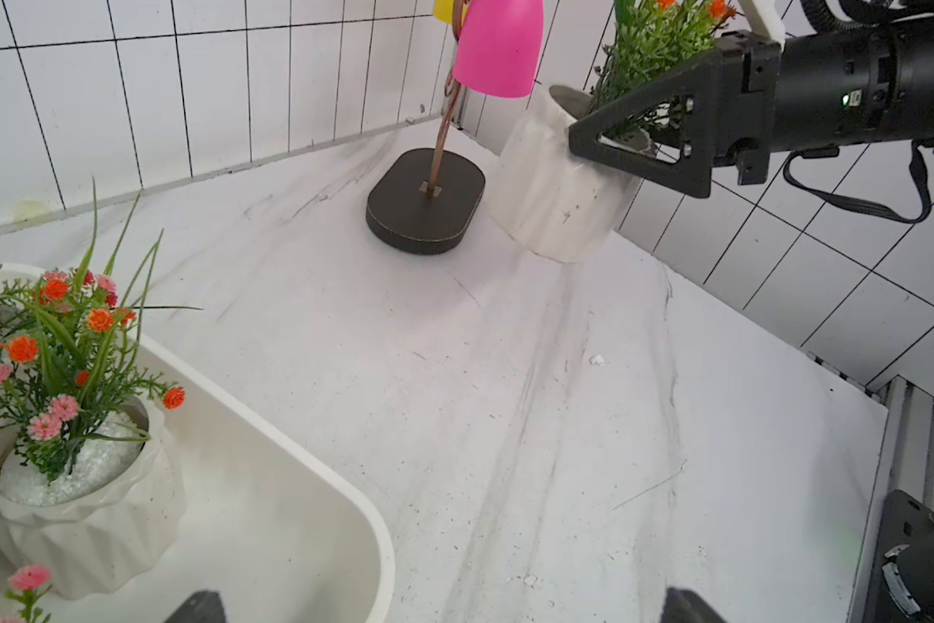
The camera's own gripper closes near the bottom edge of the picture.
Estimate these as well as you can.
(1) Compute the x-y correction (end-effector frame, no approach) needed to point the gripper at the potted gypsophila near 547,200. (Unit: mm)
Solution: Right 72 millimeters / up 4 millimeters.
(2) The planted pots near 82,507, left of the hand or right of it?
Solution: Left.
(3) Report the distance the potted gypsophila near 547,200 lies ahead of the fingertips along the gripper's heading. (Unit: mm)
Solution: ~260 millimeters.
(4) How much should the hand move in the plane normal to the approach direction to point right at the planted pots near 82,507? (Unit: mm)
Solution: Left 166 millimeters / down 97 millimeters.
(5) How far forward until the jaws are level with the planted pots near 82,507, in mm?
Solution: ~119 millimeters.
